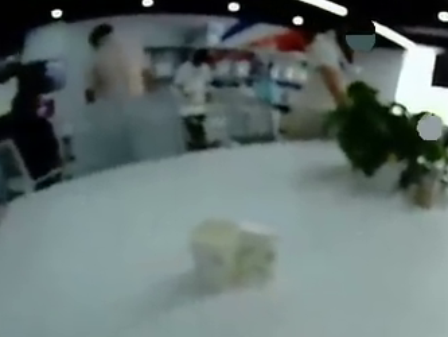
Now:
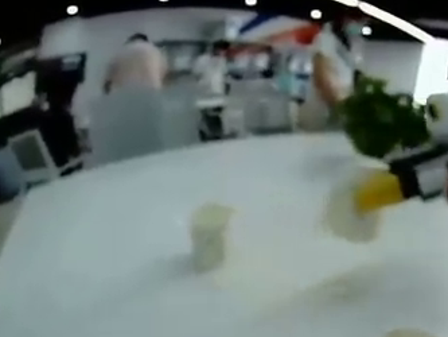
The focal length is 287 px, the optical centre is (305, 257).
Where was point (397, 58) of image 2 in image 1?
[379, 65]
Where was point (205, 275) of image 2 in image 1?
[208, 296]
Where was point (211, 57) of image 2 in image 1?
[193, 64]
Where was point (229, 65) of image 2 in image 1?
[211, 72]
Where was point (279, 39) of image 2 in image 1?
[260, 46]
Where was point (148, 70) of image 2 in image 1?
[131, 77]
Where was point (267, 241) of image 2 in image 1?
hidden
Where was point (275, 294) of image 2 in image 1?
[285, 314]
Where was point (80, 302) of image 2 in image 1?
[72, 328]
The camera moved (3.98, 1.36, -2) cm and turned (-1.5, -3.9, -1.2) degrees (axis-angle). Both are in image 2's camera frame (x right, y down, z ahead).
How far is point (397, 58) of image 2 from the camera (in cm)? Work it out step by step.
Same point in image 1: (379, 65)
Lens distortion: too large to triangulate
Depth ≈ 474.3 cm
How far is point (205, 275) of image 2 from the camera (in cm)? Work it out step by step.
Same point in image 1: (208, 296)
Lens distortion: too large to triangulate
Depth ≈ 40.5 cm
